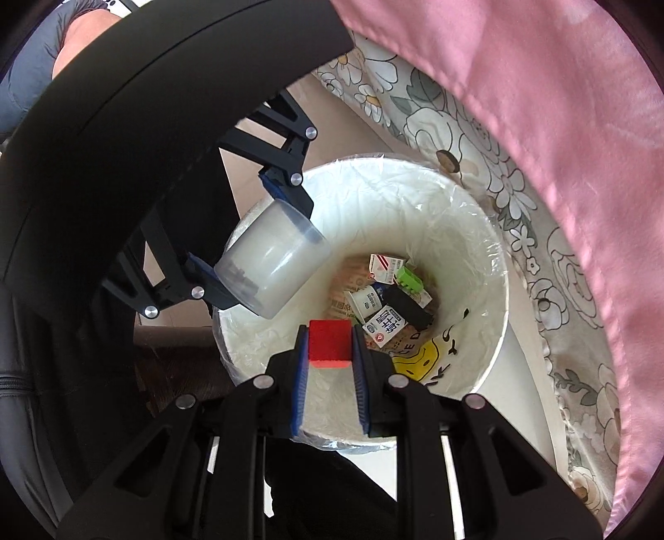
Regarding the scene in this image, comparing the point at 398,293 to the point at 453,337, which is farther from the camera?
the point at 398,293

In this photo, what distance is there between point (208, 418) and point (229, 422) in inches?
0.50

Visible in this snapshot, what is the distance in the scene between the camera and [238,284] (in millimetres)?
128

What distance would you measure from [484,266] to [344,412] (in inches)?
6.89

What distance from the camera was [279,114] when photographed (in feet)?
0.359

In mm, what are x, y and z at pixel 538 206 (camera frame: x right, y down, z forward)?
(122, -38, 106)

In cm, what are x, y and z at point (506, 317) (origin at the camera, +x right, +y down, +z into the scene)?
(13.1, 3.4, 15.4)

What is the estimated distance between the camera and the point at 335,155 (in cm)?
59.7

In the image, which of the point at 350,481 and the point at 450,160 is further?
the point at 350,481

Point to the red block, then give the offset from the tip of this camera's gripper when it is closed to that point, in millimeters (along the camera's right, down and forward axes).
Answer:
[330,343], offset (0, -6, -21)

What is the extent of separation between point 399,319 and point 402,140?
28.2 cm

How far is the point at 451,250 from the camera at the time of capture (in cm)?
24.5

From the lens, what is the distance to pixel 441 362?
0.810ft

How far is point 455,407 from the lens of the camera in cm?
6.8

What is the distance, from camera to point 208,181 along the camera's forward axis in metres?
0.281

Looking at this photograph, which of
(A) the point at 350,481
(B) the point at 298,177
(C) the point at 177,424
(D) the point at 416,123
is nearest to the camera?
(C) the point at 177,424

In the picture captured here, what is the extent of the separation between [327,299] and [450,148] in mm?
330

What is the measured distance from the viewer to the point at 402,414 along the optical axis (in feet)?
0.218
